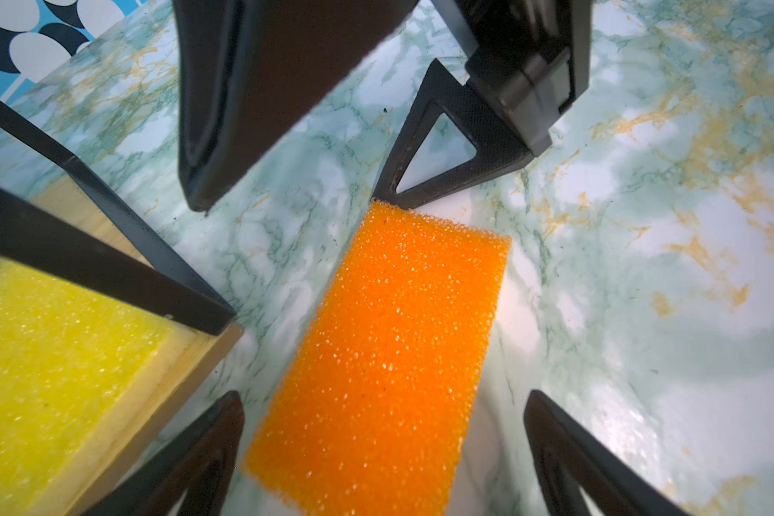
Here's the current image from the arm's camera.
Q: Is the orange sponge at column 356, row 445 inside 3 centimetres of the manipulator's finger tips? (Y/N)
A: Y
